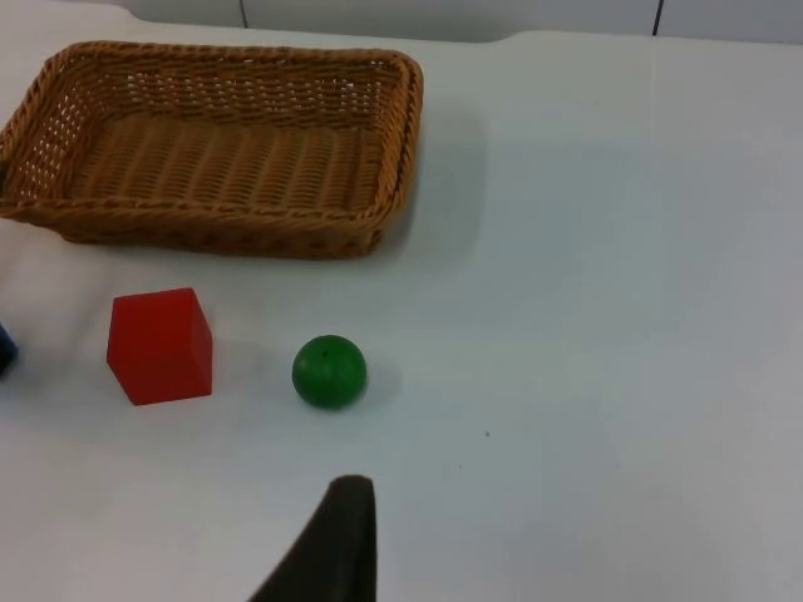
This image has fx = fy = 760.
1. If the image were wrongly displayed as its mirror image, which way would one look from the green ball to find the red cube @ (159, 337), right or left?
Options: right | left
right
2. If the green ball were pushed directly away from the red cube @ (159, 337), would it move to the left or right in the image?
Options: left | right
right
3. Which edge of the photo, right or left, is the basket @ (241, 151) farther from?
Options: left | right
right
